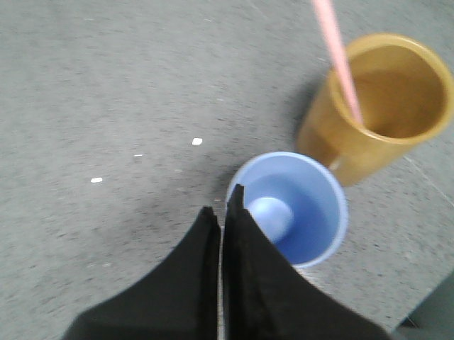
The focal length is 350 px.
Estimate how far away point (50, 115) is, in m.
0.365
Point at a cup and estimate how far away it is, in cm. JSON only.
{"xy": [295, 201], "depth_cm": 29.8}
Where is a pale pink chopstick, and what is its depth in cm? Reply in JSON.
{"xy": [352, 98], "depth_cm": 23.5}
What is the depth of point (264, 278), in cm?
7.2
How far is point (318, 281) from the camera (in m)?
0.317
